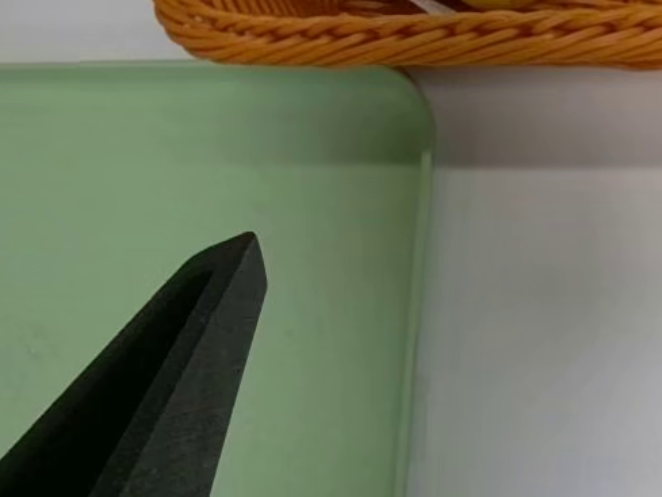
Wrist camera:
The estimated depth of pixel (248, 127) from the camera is 15.4 in.
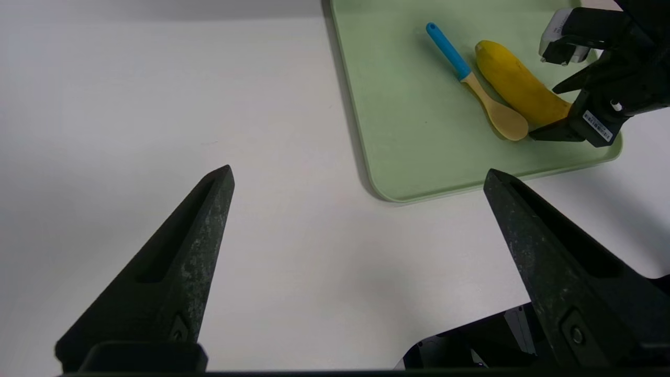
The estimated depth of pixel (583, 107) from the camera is 13.1 in.
